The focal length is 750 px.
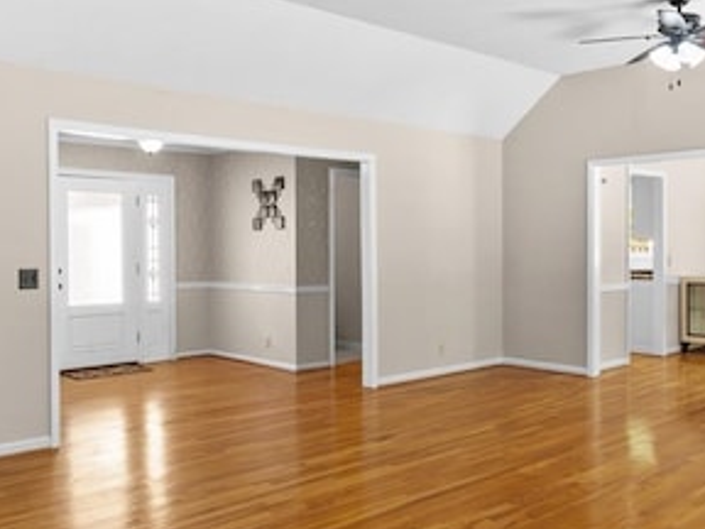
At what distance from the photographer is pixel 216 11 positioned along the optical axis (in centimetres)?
509

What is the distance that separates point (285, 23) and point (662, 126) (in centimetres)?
366

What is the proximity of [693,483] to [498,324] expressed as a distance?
421 centimetres

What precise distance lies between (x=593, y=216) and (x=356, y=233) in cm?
295

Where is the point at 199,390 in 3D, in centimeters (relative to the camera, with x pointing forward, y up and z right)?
(708, -118, -143)

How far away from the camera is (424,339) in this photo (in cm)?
759

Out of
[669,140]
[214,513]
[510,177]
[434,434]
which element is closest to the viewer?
[214,513]

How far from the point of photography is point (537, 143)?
25.9ft

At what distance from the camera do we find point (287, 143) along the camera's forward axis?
6.44 meters

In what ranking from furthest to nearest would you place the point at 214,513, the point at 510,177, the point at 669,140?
the point at 510,177 → the point at 669,140 → the point at 214,513

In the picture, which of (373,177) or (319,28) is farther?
(373,177)

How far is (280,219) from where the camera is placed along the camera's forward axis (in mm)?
8399

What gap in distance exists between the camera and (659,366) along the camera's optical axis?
813cm

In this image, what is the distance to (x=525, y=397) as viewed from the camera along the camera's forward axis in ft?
21.4

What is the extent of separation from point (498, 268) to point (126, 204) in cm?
431

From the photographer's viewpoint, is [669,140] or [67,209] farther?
[67,209]

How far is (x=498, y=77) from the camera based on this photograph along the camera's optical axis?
717 cm

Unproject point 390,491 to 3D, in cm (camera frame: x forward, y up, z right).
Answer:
(409, -123, 21)

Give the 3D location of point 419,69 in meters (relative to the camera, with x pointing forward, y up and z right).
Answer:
(6.61, 1.72, 0.60)

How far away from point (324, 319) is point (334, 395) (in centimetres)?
174

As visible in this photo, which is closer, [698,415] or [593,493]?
[593,493]

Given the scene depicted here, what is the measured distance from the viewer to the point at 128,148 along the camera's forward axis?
28.2ft

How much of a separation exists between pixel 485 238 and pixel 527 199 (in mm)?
611
